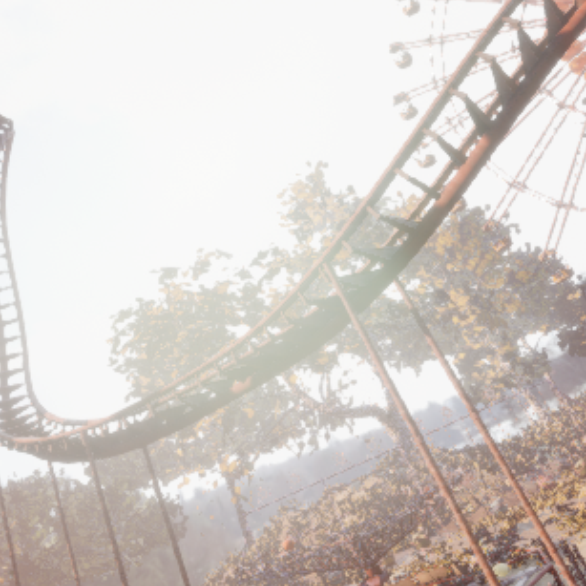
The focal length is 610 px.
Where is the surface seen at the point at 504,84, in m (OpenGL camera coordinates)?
(4.31, 4.41, -12.92)

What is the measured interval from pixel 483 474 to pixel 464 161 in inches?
1815

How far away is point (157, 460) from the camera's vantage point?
78.0m

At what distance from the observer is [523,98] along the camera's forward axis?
12.9 meters

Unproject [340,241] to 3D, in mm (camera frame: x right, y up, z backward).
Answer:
(941, 1223, -13540)

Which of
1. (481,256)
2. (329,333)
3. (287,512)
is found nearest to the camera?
(329,333)

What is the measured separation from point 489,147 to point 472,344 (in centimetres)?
7482

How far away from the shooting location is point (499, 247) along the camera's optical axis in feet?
195

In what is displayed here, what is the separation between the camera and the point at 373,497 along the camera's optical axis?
176 ft

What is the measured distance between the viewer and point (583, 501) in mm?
39056

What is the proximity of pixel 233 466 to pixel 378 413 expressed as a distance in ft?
47.7

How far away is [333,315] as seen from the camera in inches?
633

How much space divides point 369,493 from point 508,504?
32.7 feet

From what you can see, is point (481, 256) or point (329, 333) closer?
point (329, 333)

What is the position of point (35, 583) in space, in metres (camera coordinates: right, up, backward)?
(-23.55, -25.40, -57.39)

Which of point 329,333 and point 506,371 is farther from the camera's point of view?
point 506,371

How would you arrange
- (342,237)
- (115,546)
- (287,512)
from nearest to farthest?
(342,237) → (115,546) → (287,512)

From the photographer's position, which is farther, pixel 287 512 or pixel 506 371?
pixel 506 371

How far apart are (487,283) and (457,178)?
245 ft

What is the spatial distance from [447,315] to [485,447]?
11.6m

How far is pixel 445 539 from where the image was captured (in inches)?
1840

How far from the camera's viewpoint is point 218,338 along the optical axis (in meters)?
52.9

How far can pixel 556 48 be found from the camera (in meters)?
13.0
